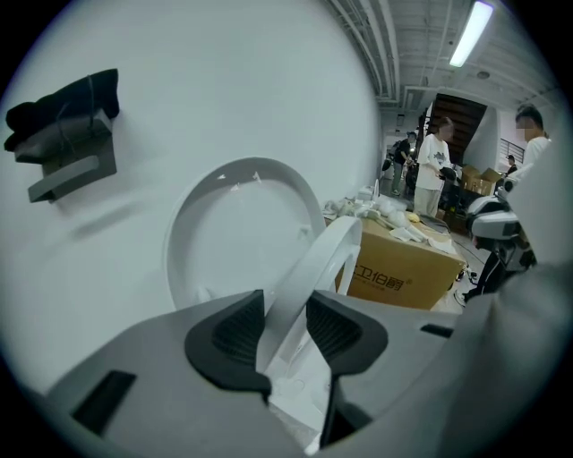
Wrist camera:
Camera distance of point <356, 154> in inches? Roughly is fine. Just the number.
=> 46
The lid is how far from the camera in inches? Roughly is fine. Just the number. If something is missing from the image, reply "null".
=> 8
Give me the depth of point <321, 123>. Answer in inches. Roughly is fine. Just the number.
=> 23
